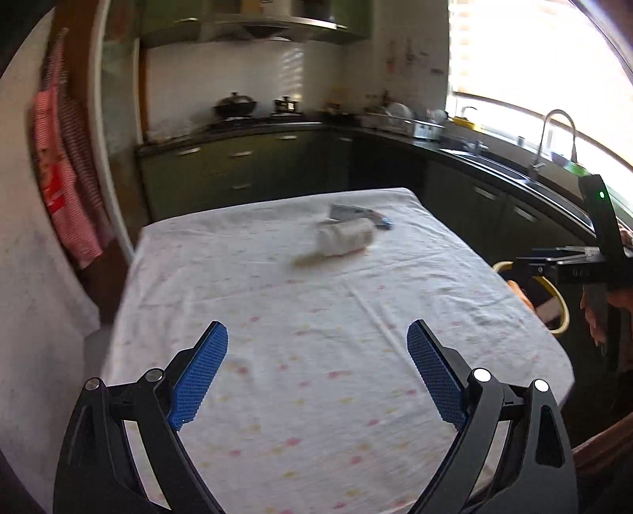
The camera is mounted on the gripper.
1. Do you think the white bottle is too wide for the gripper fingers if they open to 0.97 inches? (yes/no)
Yes
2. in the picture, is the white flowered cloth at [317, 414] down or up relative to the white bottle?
Down
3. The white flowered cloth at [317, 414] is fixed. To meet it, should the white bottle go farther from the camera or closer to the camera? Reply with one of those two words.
Closer
